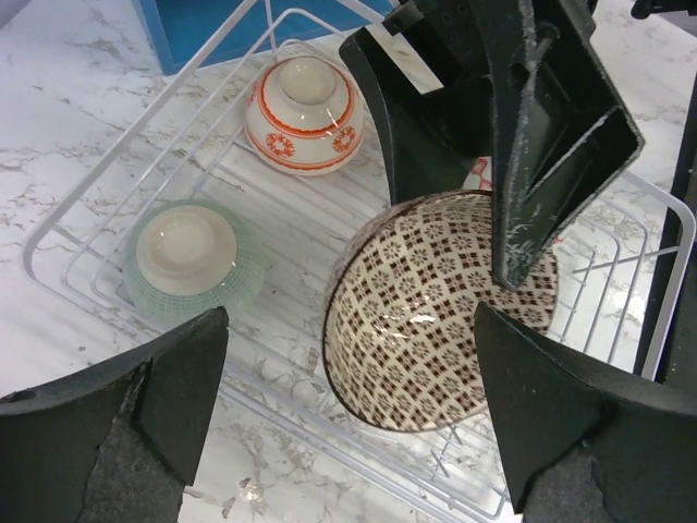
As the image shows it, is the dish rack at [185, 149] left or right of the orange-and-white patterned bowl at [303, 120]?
Left
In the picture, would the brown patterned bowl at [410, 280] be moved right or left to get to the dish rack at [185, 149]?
Left
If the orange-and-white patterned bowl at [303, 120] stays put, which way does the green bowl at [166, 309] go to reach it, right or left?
Right
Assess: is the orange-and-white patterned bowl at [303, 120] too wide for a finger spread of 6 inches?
No
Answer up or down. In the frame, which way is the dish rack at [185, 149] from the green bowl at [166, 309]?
Up
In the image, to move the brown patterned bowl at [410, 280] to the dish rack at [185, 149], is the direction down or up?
Up
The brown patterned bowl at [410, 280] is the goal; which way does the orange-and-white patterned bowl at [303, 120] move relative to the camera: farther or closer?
Closer
